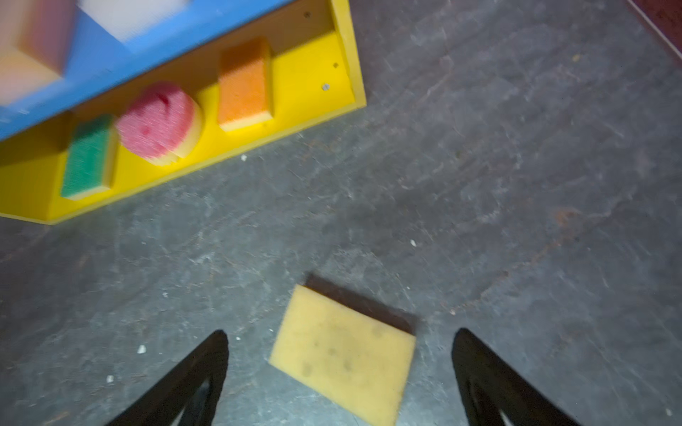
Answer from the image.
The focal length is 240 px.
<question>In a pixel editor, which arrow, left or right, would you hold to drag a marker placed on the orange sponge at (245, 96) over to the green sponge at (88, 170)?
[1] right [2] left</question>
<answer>[2]</answer>
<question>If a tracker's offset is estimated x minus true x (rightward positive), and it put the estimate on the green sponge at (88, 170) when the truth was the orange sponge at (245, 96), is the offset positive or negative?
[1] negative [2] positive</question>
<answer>[1]</answer>
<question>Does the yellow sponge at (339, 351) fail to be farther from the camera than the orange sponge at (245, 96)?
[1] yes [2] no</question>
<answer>[1]</answer>
